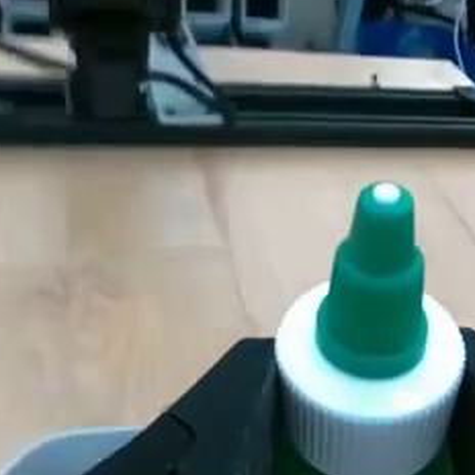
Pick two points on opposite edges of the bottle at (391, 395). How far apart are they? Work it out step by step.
Actual size ~ 2.2 cm
Endpoints: (283, 392), (453, 398)
Size in the image = sqrt((453 - 283)**2 + (398 - 392)**2) = 170 px
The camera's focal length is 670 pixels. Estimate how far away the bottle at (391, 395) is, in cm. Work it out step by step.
Distance from the camera = focal length * actual size / size in the image = 670 * 2.2 / 170 = 8.7 cm
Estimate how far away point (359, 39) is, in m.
2.422
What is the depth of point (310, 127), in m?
0.531
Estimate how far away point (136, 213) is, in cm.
43.4
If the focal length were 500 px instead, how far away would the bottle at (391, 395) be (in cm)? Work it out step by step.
Distance from the camera = focal length * actual size / size in the image = 500 * 2.2 / 170 = 6.5 cm
